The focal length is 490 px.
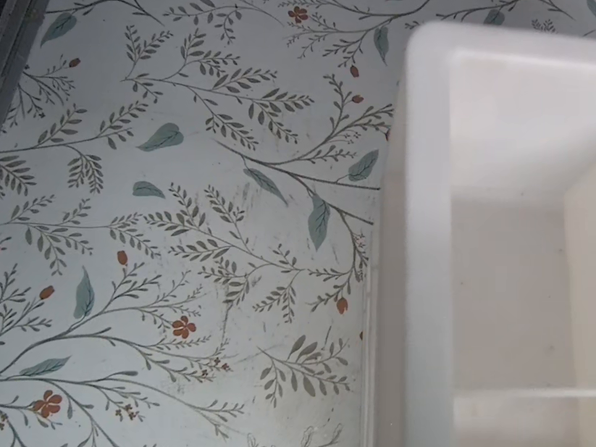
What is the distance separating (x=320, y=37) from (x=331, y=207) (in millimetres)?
138

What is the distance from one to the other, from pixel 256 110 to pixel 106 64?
0.382 feet

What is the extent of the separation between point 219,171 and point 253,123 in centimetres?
4.4

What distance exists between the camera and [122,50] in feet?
1.407

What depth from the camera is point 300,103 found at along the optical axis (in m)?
0.400

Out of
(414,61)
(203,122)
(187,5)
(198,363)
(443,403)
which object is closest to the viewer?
(443,403)

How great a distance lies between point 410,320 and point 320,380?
0.266 m

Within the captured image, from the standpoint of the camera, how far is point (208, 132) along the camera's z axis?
1.317 feet

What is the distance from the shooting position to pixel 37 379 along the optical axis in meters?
0.366

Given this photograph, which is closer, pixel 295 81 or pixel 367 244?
pixel 367 244

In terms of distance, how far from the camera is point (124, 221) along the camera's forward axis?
0.389 metres

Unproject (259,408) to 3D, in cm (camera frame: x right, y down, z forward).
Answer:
(-2.2, 11.7, 34.0)

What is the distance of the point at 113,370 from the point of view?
1.184 feet

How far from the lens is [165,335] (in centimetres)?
36.3

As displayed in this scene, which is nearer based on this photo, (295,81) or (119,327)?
(119,327)

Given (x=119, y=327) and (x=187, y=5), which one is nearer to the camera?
(x=119, y=327)

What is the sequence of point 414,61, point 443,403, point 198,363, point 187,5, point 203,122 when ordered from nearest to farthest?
point 443,403 → point 414,61 → point 198,363 → point 203,122 → point 187,5

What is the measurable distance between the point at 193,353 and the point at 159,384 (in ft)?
0.089

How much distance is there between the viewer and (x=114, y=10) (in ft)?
1.442

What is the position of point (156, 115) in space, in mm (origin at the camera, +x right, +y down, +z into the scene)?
(-99, -75, 410)

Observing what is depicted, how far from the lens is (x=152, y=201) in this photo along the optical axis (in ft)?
1.282

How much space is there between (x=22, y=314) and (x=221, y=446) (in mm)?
157

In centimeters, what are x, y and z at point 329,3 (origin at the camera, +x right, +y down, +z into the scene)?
(3.1, -17.2, 42.3)
